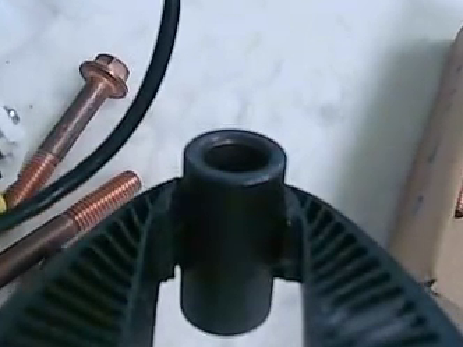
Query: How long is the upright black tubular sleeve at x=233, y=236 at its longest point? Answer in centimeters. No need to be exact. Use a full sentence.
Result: The object referred to as the upright black tubular sleeve at x=233, y=236 is roughly 4 cm long.
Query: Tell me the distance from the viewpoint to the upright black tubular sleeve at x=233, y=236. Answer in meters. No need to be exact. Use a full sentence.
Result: The estimated depth of the upright black tubular sleeve at x=233, y=236 from the camera is 0.12 m.
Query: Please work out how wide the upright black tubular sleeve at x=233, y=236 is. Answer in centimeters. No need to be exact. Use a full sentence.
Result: The physical width of the upright black tubular sleeve at x=233, y=236 comes out to 2 cm.
